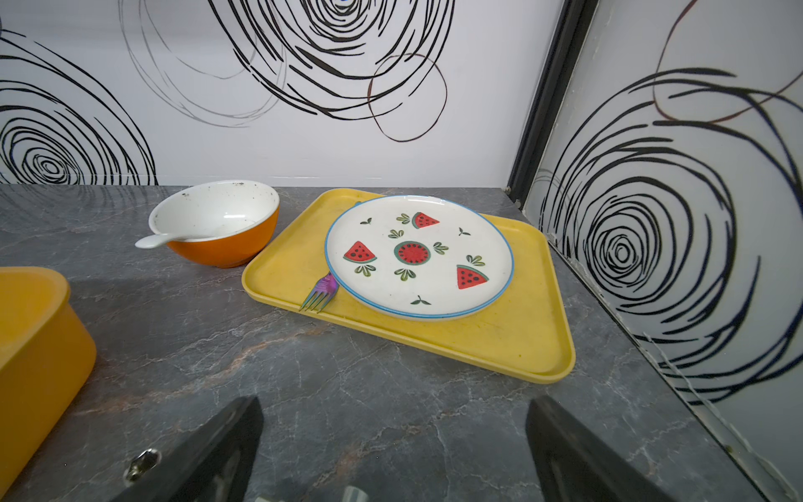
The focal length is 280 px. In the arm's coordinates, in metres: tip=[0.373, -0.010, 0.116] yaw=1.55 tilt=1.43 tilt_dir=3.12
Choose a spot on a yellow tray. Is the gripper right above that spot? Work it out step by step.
Yellow tray: pixel (514, 339)
Going straight down, the gripper lands: below the image
Offset right in the image ≈ 0.107 m
Offset up in the image ≈ 0.112 m
Image right, in the arm's axes = (cos(yaw), sin(yaw)) = (cos(1.55), sin(1.55)) = (0.021, 1.000)
Image up, in the arm's axes = (-sin(yaw), cos(yaw)) = (-1.000, 0.021)
Move = offset right * image right + offset up * image up = 0.107 * (0.021, 1.000) + 0.112 * (-1.000, 0.021) = (-0.110, 0.109) m
Goal = tip + move = (0.373, -0.010) + (-0.110, 0.109) = (0.263, 0.099) m
Distance to move = sqrt((-0.110)^2 + 0.109^2) = 0.155 m
Lined up (within 0.02 m)? 0.155 >= 0.02, so no
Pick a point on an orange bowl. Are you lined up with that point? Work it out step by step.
Orange bowl: pixel (230, 211)
Going straight down, the gripper lands: below the image
Offset right in the image ≈ -0.195 m
Offset up in the image ≈ 0.248 m
Image right, in the arm's axes = (cos(yaw), sin(yaw)) = (cos(1.55), sin(1.55)) = (0.021, 1.000)
Image up, in the arm's axes = (-sin(yaw), cos(yaw)) = (-1.000, 0.021)
Move = offset right * image right + offset up * image up = -0.195 * (0.021, 1.000) + 0.248 * (-1.000, 0.021) = (-0.252, -0.190) m
Goal = tip + move = (0.373, -0.010) + (-0.252, -0.190) = (0.121, -0.200) m
Distance to move = sqrt((-0.252)^2 + (-0.190)^2) = 0.316 m
Lined up (within 0.02 m)? 0.316 >= 0.02, so no
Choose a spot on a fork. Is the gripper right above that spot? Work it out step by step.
Fork: pixel (324, 290)
Going straight down, the gripper lands: below the image
Offset right in the image ≈ -0.067 m
Offset up in the image ≈ 0.157 m
Image right, in the arm's axes = (cos(yaw), sin(yaw)) = (cos(1.55), sin(1.55)) = (0.021, 1.000)
Image up, in the arm's axes = (-sin(yaw), cos(yaw)) = (-1.000, 0.021)
Move = offset right * image right + offset up * image up = -0.067 * (0.021, 1.000) + 0.157 * (-1.000, 0.021) = (-0.158, -0.064) m
Goal = tip + move = (0.373, -0.010) + (-0.158, -0.064) = (0.215, -0.074) m
Distance to move = sqrt((-0.158)^2 + (-0.064)^2) = 0.170 m
Lined up (within 0.02 m)? 0.170 >= 0.02, so no
